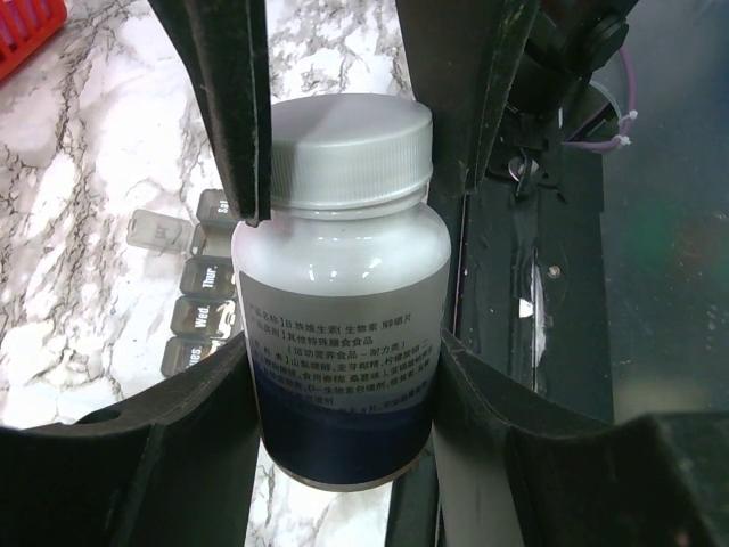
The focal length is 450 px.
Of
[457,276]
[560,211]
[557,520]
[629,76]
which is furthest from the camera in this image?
[629,76]

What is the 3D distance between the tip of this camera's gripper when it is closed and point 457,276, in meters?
0.232

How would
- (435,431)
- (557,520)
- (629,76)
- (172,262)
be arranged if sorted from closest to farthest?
(557,520)
(435,431)
(172,262)
(629,76)

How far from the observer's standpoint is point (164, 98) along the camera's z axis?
387 millimetres

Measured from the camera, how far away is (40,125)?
1.181 feet

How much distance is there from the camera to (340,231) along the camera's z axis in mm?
83

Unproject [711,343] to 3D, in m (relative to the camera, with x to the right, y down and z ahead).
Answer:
(0.285, 0.054, 0.366)

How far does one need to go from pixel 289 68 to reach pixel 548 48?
0.227m

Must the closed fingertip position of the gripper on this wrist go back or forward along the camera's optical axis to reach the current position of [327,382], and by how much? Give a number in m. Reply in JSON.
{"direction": "back", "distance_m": 0.056}

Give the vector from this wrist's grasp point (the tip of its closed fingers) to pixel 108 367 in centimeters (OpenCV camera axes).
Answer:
(-16.9, 4.1, 15.0)

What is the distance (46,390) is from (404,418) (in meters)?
0.289

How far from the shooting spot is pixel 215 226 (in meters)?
0.324

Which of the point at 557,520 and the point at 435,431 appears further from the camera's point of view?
the point at 435,431

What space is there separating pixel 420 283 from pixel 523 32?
46mm

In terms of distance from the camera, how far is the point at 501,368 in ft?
1.106

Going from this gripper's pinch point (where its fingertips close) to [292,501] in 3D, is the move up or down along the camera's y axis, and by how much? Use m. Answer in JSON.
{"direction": "down", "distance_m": 0.124}

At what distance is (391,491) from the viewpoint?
294mm

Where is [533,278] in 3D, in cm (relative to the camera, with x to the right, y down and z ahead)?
(13.7, 0.0, 36.8)

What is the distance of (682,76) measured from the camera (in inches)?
19.00

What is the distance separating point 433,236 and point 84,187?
1.150 feet

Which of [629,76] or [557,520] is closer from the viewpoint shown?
[557,520]

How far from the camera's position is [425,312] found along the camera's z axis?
94 mm

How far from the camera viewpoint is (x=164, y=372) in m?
0.281

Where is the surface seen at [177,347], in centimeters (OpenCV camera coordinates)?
(-12.3, 4.4, 28.8)

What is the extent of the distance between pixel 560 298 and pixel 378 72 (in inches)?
10.63

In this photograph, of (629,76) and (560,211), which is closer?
(560,211)

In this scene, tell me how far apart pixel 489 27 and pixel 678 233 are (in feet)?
1.407
